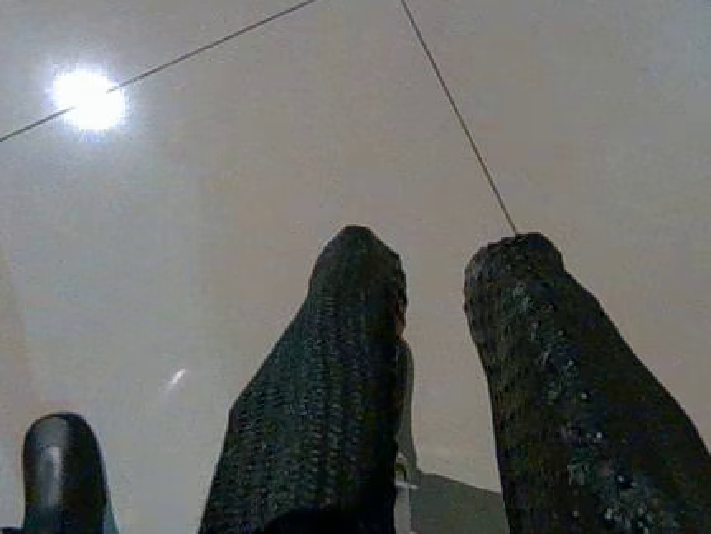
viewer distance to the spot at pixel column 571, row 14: 0.68 m
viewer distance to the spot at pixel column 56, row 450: 0.66 m
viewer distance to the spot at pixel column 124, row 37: 0.71 m
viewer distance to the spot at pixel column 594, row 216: 0.66 m
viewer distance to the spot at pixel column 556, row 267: 0.09 m
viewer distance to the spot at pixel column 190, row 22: 0.70 m
